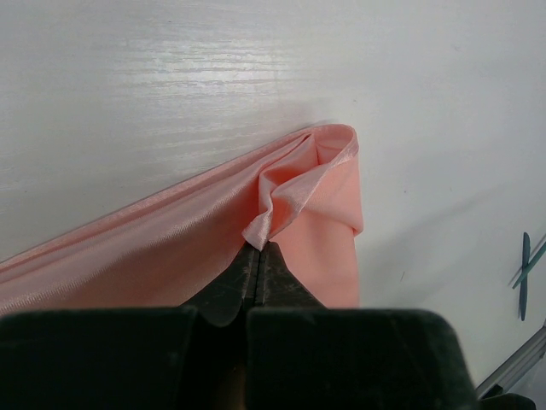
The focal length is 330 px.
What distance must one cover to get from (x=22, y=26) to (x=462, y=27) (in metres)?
0.235

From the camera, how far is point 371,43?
6.83 inches

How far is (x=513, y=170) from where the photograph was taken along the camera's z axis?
0.326m

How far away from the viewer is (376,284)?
0.250m

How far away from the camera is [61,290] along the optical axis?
0.401 feet

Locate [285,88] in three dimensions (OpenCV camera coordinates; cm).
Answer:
(0.5, -5.6, 15.3)

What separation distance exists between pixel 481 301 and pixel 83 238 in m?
0.427

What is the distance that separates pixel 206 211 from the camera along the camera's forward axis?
0.147m

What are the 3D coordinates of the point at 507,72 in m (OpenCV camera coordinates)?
(0.183, -0.109, 0.261)

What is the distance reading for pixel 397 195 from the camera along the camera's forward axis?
22.9 cm

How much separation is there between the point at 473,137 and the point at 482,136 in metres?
0.015

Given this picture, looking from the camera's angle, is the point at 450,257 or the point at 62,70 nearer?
the point at 62,70

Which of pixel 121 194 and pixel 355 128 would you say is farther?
pixel 355 128

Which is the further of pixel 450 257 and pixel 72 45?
pixel 450 257

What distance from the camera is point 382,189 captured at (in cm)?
21.7

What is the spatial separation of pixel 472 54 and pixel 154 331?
0.272m

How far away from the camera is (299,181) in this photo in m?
0.162

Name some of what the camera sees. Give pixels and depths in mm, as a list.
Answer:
- napkin (162, 248): 141 mm
